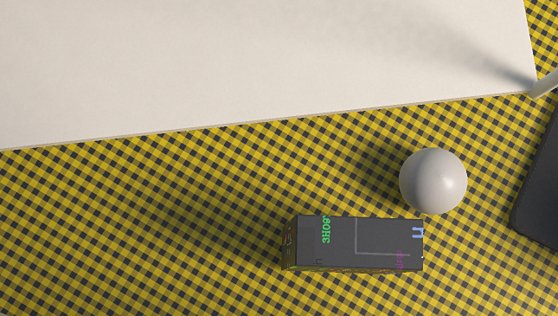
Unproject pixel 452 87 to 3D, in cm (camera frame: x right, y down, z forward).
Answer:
(11.4, -4.7, 54.5)

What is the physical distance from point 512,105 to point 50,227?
12.40 inches

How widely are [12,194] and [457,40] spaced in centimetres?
30.8

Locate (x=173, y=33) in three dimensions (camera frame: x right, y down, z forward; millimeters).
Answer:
(-69, -82, 536)

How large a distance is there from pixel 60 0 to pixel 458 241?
0.304m

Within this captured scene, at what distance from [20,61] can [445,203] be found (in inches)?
11.16

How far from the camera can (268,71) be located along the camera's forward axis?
0.537m

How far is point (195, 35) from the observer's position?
53.7 cm

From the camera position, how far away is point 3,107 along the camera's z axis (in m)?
0.520

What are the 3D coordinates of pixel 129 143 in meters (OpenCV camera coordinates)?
(-0.097, -0.010, 0.531)

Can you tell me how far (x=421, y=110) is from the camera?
0.551 meters

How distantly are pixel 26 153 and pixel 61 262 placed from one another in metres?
0.074

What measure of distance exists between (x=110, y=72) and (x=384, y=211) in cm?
20.0

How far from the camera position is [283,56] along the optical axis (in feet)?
1.771

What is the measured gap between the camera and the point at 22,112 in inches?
20.48

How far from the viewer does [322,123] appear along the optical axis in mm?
544

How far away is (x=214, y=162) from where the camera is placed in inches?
21.01

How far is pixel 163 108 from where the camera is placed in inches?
20.78
